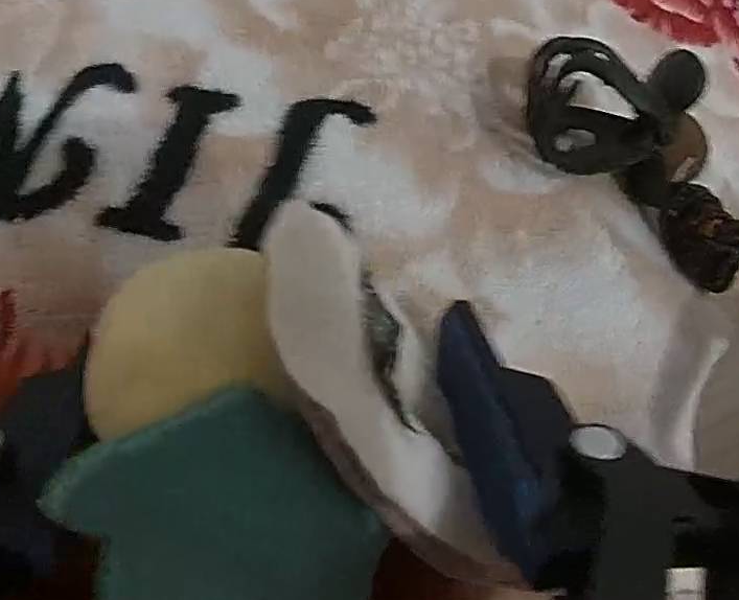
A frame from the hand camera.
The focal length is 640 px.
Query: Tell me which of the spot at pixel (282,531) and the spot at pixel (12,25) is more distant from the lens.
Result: the spot at pixel (12,25)
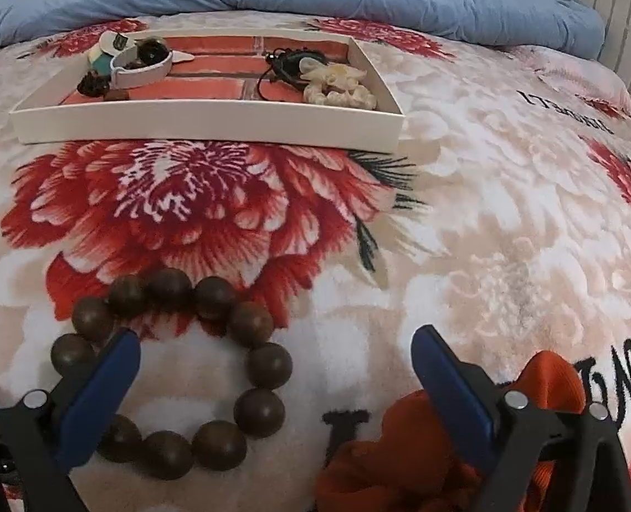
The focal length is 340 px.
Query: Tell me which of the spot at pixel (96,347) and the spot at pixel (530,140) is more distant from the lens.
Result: the spot at pixel (530,140)
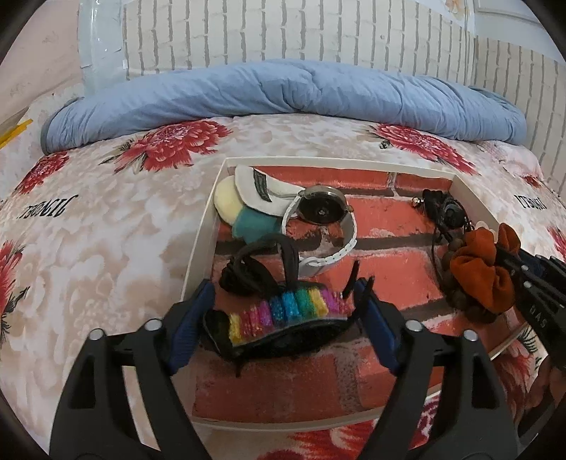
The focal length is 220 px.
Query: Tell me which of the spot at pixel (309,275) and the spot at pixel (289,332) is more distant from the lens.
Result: the spot at pixel (309,275)
